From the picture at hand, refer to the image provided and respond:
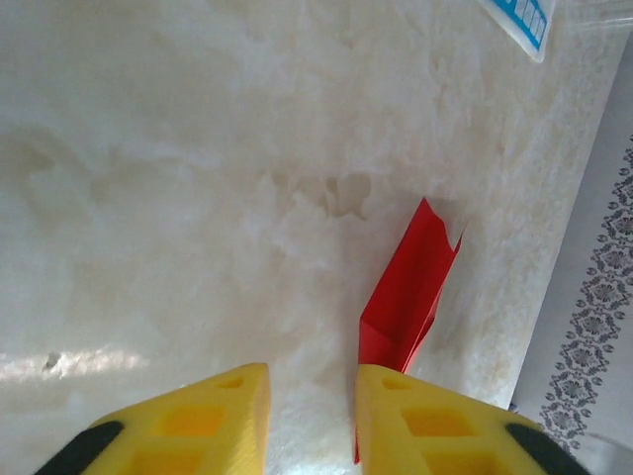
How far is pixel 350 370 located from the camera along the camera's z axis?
0.266m

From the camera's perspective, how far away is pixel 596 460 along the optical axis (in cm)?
64.3

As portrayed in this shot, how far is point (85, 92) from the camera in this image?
4.61 inches

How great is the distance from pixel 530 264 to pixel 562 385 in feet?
0.993

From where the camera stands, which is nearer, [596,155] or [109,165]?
[109,165]

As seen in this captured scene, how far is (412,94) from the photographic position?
0.237 meters

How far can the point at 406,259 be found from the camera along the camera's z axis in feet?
0.898

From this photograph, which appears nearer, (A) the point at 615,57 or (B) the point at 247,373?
(B) the point at 247,373

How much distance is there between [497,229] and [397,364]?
20.5 cm

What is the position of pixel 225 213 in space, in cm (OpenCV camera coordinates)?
(-3.6, -1.2, 16.3)

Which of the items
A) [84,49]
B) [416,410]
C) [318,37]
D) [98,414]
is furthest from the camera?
[318,37]

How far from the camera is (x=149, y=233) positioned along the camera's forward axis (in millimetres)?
143

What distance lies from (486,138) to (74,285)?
320 mm

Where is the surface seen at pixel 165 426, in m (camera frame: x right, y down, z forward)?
(-0.026, 0.033, 0.068)

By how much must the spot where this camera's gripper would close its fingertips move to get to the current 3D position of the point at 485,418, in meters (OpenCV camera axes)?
(0.029, -0.004, -0.028)

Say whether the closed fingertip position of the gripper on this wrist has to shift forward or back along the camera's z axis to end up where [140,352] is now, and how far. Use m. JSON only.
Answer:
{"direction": "forward", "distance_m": 0.058}

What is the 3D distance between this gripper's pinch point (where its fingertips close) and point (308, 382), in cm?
15.1

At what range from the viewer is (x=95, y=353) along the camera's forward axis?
13.9 centimetres

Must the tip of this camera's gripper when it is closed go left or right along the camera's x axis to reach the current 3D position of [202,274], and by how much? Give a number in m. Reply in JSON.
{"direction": "left", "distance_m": 0.046}

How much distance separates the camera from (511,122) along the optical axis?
1.180ft

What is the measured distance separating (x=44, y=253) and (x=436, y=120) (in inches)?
9.40

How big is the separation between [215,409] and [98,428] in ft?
0.062

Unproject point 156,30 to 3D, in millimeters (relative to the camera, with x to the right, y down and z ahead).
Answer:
(-50, -69, 127)

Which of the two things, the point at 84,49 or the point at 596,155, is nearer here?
the point at 84,49

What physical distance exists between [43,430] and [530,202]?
499 millimetres

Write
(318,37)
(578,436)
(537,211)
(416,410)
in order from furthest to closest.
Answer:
(578,436) → (537,211) → (318,37) → (416,410)

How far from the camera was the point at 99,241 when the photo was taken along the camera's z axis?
131mm
